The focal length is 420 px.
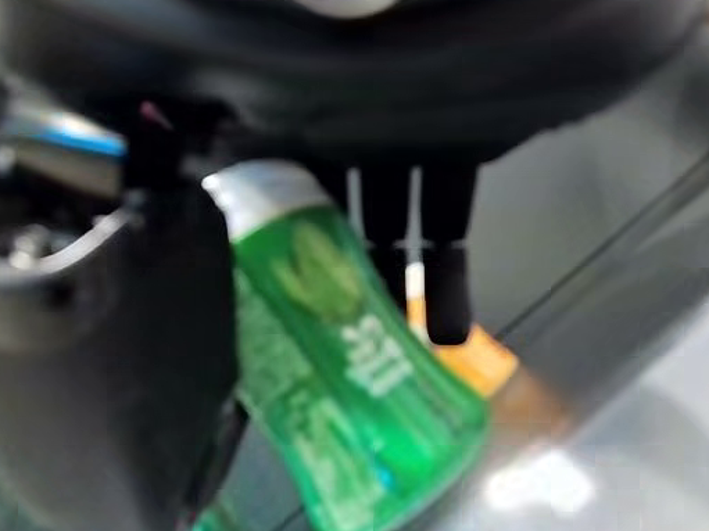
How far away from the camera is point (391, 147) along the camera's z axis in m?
0.071

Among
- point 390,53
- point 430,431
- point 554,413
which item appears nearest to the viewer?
point 390,53

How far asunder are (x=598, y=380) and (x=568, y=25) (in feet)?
0.355

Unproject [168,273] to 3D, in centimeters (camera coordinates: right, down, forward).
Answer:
(-2.8, 0.1, 6.5)

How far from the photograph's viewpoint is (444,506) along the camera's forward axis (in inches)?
4.52

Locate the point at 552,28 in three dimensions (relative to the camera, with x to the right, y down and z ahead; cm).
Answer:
(2.3, -2.8, 4.8)

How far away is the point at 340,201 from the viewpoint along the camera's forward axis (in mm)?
103

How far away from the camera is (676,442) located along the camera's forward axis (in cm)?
10.0

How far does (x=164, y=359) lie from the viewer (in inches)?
2.73

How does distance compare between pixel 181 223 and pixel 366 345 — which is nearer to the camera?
pixel 181 223

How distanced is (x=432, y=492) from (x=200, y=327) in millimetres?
56

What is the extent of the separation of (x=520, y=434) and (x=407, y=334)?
0.196ft

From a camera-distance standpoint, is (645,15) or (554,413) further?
(554,413)

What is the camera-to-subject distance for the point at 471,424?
8.9 cm

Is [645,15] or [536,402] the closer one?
[645,15]

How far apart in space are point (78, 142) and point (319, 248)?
4.5 cm

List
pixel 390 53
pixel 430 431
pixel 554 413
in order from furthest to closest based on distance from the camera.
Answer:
pixel 554 413 > pixel 430 431 > pixel 390 53

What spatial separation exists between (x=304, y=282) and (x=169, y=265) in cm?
2.9

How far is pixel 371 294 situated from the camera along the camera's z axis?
91mm

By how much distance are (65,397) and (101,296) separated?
0.054 ft

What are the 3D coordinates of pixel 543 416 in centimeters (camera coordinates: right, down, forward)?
(6.0, 4.8, 13.0)

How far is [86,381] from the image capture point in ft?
0.206

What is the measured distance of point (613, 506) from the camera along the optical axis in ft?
0.329
